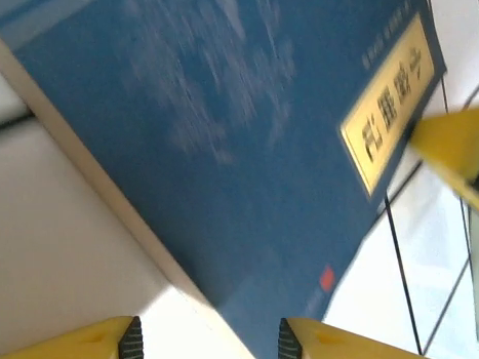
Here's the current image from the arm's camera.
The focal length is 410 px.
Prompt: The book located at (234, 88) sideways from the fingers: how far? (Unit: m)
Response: Roughly 0.006 meters to the right.

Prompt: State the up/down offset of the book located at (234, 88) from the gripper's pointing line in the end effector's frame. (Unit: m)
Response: Jog 0.048 meters up.

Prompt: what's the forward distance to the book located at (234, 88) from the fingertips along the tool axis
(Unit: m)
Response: 0.040 meters or so.

